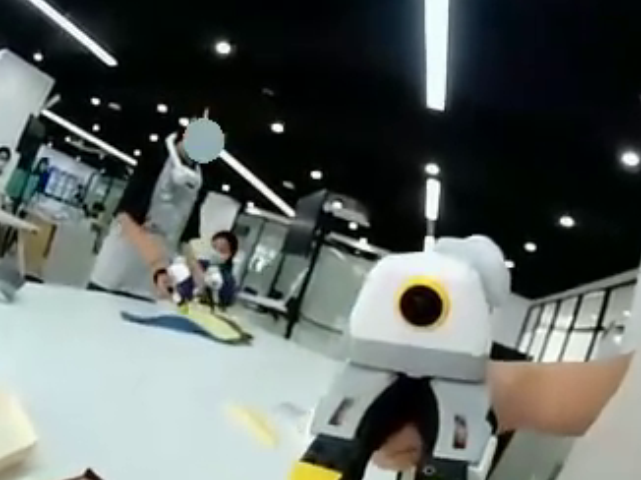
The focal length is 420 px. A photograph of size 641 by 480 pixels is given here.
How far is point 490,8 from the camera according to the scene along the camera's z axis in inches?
80.40

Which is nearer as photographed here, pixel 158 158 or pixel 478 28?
pixel 158 158

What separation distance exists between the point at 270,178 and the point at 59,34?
136.62 inches

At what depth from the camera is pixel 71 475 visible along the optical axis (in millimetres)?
338

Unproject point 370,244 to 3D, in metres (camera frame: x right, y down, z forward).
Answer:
(0.680, 0.063, 5.664)

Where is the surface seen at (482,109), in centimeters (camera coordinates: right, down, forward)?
(125.6, -108.8, 305.4)

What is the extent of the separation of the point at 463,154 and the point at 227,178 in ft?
10.82

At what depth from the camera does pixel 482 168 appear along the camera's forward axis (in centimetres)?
394.9

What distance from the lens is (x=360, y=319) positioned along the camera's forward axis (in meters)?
0.22

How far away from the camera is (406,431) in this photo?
0.712 ft

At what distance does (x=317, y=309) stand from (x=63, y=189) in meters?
3.97

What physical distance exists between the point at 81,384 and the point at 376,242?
5.24 metres

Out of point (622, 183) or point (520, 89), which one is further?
point (622, 183)

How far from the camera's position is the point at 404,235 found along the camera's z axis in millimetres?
5590

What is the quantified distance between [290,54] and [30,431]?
11.662 ft

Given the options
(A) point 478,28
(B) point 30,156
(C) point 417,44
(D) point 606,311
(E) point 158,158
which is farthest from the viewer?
(D) point 606,311

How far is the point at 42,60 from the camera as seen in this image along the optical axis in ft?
14.29

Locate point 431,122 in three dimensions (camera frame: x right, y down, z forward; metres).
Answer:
(0.975, -1.085, 3.594)

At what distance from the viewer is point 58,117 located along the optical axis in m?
4.94

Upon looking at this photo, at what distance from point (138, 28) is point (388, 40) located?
2.47 m

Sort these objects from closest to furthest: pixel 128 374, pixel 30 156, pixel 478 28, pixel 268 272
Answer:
pixel 128 374
pixel 478 28
pixel 30 156
pixel 268 272

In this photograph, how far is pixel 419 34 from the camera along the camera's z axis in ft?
8.51
